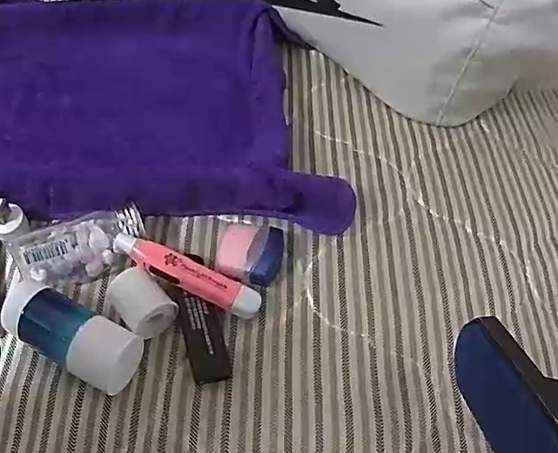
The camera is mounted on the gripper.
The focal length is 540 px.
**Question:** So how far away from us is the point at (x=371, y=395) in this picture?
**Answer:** roughly 28.4 centimeters

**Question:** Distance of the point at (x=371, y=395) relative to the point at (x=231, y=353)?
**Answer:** roughly 8.1 centimeters

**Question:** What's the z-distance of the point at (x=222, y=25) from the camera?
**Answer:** roughly 43.8 centimeters

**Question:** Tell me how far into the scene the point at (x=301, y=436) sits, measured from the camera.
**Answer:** roughly 26.7 centimeters

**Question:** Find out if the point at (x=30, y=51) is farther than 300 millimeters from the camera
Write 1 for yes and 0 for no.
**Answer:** 1

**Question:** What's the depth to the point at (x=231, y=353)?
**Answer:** roughly 29.5 centimeters

